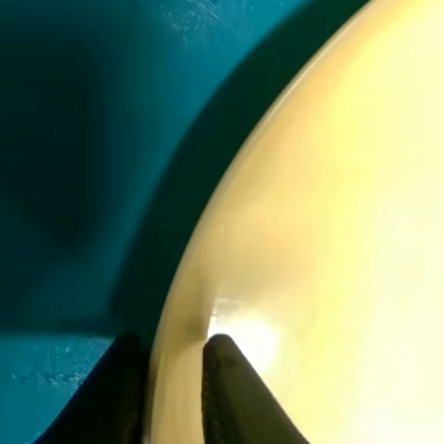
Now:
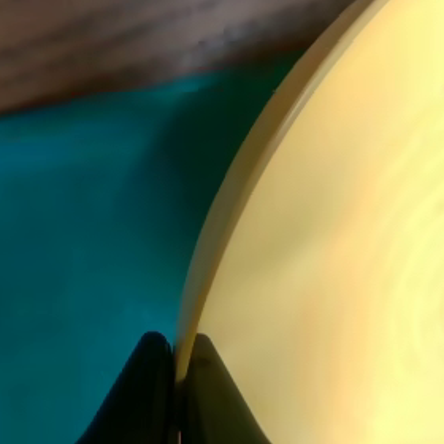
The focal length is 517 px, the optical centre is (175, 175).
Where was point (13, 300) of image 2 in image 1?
out of view
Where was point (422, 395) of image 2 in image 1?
out of view
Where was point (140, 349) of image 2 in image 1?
on the gripper
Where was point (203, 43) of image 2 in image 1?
out of view
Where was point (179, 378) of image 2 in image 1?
on the gripper
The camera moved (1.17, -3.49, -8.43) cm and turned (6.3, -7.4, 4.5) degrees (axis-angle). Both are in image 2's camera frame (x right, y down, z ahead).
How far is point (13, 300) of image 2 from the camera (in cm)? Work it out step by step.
In image 1: out of view, so can't triangulate
Estimated depth ≈ 17.4 cm
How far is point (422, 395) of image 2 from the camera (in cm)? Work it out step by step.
In image 1: out of view, so can't triangulate
Estimated depth ≈ 13.5 cm
